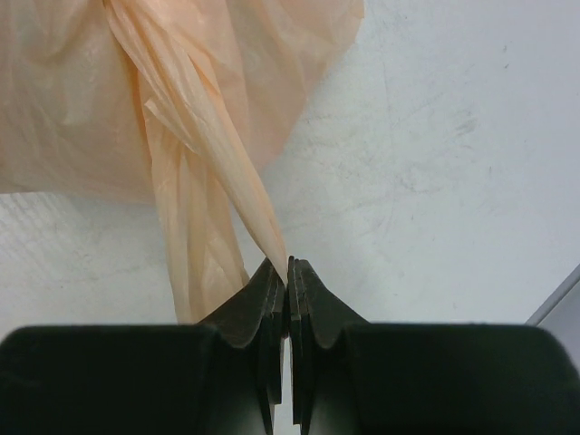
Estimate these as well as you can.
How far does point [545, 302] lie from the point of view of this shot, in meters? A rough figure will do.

About 0.42 m

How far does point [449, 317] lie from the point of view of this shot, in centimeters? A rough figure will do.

About 35 cm

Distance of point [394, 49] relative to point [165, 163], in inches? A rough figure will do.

About 9 in

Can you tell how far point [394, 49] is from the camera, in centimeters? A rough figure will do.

About 30 cm

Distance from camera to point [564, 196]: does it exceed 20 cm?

Yes

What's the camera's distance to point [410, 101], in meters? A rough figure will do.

About 0.31 m

